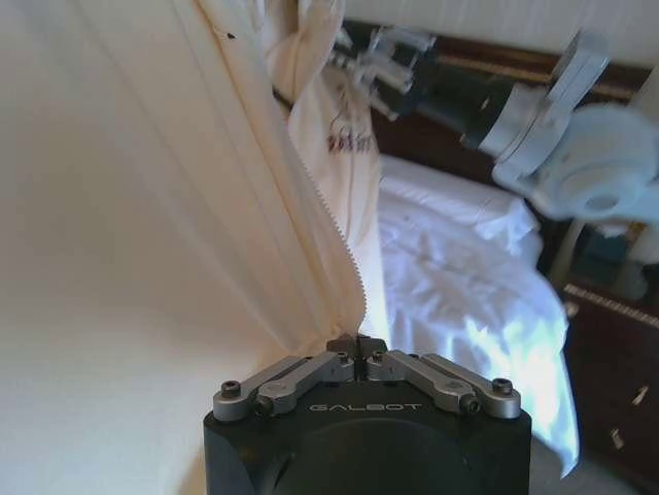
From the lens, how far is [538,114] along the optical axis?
336 mm

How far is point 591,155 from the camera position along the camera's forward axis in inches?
13.18

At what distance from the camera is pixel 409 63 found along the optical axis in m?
0.36

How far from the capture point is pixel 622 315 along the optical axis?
1.42 metres

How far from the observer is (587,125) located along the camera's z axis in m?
0.34

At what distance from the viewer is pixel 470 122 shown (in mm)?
361

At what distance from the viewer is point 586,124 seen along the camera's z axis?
1.105 feet

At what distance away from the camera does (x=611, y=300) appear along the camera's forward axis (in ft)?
4.70

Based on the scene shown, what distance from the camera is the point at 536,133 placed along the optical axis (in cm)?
34.2
